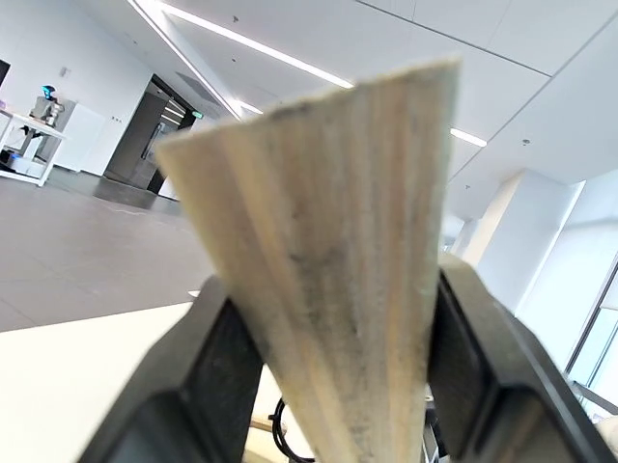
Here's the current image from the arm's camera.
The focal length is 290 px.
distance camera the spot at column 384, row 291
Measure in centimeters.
6.0
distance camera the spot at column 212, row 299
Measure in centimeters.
6.4
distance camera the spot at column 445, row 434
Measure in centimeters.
6.6
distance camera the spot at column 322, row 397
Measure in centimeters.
7.4
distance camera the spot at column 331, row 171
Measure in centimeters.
5.4
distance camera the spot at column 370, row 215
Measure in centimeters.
5.5
